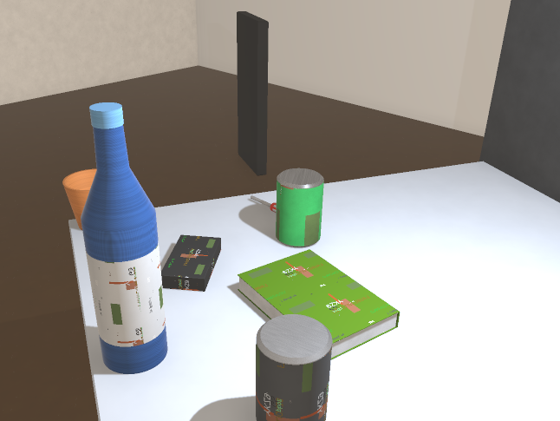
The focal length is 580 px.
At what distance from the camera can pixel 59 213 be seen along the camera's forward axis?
2.517 m

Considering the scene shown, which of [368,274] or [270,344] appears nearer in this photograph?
[270,344]

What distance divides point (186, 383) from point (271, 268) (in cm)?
22.5

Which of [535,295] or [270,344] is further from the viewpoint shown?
[535,295]

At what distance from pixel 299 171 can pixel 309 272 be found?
7.29 inches

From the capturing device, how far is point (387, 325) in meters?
0.733

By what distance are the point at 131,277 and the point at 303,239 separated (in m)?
0.366

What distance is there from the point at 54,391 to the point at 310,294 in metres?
1.113

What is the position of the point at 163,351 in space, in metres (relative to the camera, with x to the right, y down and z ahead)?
(-0.137, 0.166, 0.676)

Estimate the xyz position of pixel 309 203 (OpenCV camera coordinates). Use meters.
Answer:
(0.046, -0.011, 0.886)

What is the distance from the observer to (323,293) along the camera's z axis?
76.4 centimetres

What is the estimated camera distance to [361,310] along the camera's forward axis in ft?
2.404

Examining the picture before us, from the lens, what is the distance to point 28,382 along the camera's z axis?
5.260ft

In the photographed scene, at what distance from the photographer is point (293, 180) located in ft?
2.916

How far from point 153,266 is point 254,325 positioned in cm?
18.4

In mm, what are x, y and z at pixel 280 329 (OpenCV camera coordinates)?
(0, 116, 561)

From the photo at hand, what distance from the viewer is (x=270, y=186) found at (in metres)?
2.833

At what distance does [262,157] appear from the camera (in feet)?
9.531

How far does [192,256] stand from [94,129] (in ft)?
1.077

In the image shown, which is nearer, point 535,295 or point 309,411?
point 309,411

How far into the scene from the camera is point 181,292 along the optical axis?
2.636 ft
